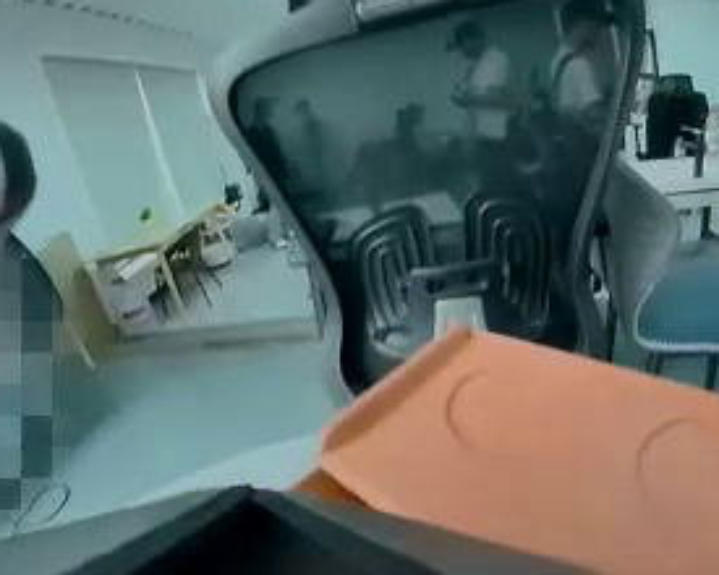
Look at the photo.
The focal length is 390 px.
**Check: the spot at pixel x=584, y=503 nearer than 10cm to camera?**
Nope

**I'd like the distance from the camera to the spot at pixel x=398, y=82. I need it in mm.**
419mm

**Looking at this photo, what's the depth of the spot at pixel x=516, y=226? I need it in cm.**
54.8cm

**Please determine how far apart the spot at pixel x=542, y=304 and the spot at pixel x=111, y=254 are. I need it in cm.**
298.6cm

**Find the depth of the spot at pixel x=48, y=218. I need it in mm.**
2308mm

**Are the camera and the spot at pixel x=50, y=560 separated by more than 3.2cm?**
Yep

